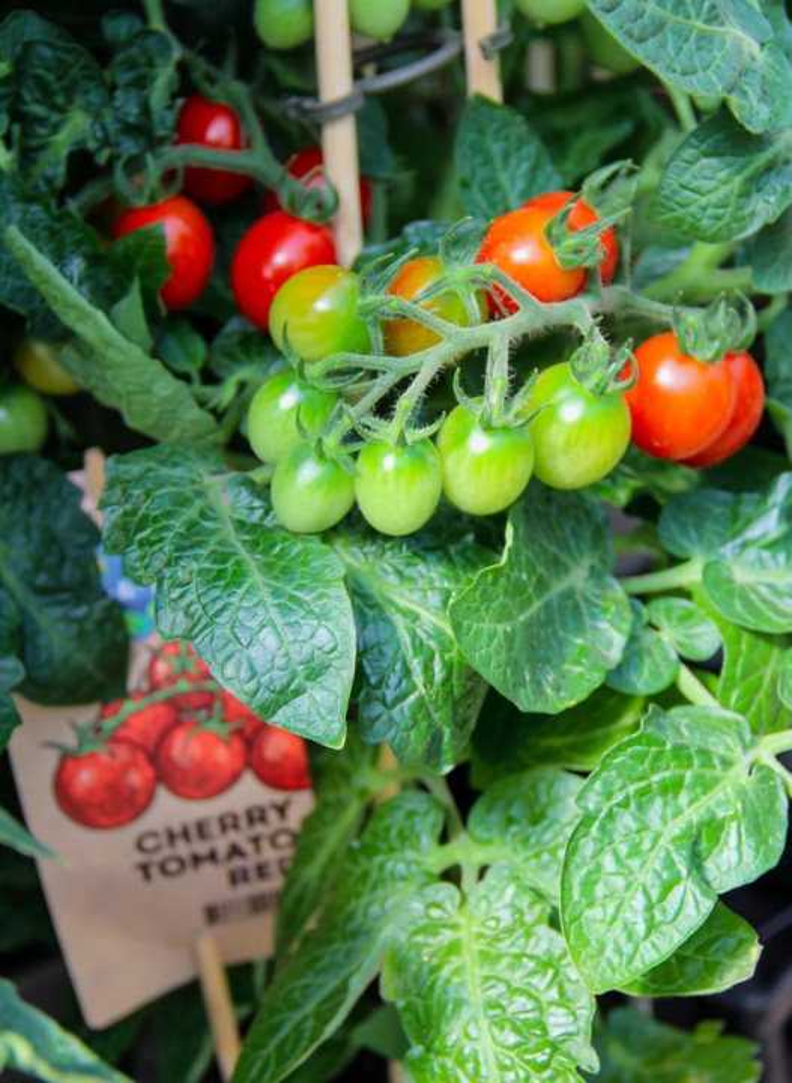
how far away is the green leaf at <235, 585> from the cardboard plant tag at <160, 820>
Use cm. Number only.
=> 11.0
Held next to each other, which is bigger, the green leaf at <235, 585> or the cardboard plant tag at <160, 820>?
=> cardboard plant tag
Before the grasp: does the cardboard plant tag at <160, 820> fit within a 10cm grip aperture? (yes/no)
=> yes
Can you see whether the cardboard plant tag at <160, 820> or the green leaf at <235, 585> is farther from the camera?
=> cardboard plant tag
